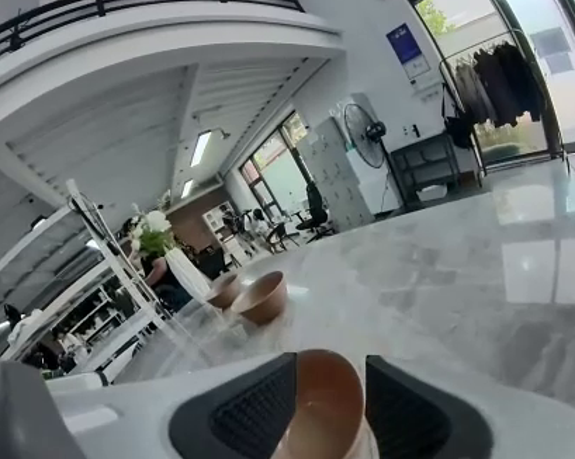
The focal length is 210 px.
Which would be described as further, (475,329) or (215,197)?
(215,197)

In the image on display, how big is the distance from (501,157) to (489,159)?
6.21 inches

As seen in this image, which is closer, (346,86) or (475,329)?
(475,329)

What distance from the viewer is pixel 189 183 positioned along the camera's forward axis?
17.319 feet

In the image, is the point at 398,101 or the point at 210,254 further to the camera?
the point at 210,254

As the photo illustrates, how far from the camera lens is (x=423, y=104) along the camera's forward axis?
2205 mm

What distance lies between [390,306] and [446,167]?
9.562ft

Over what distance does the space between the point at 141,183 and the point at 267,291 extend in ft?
15.965

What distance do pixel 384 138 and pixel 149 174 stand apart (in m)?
4.322

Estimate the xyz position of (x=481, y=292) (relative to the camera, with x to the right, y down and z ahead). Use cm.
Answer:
(19.7, 6.2, 15.7)

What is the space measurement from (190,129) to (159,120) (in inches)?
30.09

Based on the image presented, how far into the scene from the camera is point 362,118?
264.7 cm

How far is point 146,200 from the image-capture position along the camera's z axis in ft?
16.456

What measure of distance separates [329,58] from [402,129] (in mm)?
1513

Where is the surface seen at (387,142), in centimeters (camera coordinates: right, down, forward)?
(141.6, -132.2, 283.4)

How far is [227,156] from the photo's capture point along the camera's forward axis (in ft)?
19.095

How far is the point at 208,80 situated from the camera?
251.2 centimetres

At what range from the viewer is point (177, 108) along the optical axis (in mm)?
2707

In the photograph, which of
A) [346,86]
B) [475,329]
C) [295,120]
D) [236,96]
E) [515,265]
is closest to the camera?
[475,329]

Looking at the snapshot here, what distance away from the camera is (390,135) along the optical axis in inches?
108.46

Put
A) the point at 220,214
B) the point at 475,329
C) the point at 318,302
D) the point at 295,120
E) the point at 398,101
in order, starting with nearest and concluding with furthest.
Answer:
the point at 475,329
the point at 318,302
the point at 398,101
the point at 295,120
the point at 220,214

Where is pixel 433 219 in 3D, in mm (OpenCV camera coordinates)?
(280, -25, 354)

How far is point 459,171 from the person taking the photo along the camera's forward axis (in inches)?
87.58
